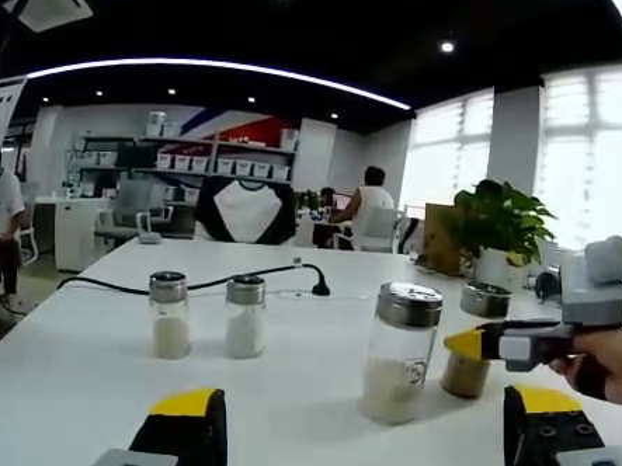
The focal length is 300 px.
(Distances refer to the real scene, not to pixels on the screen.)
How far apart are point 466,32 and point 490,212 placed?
98.28 inches

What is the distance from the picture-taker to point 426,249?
1.025 m

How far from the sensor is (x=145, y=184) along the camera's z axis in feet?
9.906

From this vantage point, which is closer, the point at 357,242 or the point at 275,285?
the point at 275,285

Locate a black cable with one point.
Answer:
[282, 270]

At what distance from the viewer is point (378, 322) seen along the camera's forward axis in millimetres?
219

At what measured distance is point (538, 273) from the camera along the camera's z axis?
92.1 centimetres

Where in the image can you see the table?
(63, 392)

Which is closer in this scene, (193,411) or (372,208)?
(193,411)

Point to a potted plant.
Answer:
(506, 230)

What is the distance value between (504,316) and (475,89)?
3.645m

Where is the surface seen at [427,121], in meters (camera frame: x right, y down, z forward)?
(1.647, -1.700, 3.921)

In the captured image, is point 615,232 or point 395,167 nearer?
point 615,232

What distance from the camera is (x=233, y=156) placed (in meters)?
4.908

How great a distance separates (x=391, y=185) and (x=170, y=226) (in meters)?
3.625

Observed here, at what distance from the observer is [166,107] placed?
4.697 m

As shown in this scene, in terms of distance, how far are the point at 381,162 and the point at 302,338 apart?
5019 mm

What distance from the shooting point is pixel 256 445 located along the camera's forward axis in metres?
0.179

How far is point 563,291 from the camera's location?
0.173 meters

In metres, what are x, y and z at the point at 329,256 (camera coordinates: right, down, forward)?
(0.064, 0.081, 1.041)
